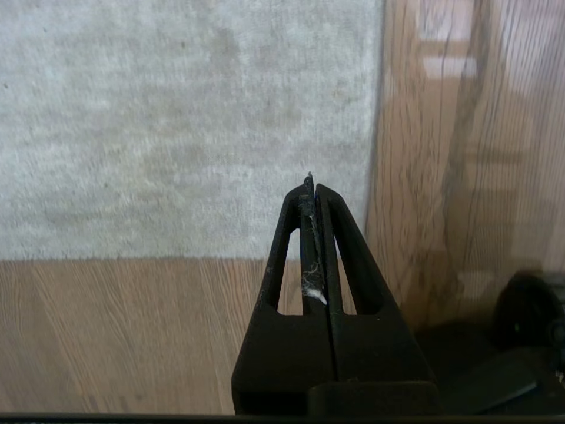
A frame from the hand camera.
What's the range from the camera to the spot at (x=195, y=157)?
49 cm
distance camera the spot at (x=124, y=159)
49 cm
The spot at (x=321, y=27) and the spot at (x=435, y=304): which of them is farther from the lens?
the spot at (x=435, y=304)
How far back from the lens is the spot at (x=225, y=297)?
58 cm
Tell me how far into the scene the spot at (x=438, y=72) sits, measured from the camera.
45 cm
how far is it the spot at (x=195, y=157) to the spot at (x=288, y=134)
12 cm
